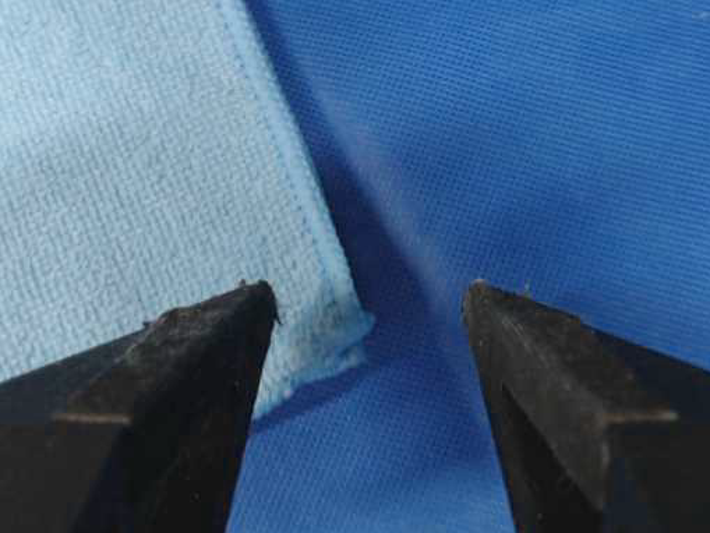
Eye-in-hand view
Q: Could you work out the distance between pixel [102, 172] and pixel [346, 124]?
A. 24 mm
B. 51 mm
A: B. 51 mm
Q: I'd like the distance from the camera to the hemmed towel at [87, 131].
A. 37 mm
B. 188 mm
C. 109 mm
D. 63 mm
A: B. 188 mm
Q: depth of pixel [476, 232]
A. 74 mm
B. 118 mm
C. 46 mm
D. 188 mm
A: D. 188 mm
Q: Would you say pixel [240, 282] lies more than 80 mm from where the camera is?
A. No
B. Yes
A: B. Yes
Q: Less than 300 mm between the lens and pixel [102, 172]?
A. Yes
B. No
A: A. Yes
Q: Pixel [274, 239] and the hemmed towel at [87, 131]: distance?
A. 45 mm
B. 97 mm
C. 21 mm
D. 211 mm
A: A. 45 mm
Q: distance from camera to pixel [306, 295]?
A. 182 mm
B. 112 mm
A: A. 182 mm
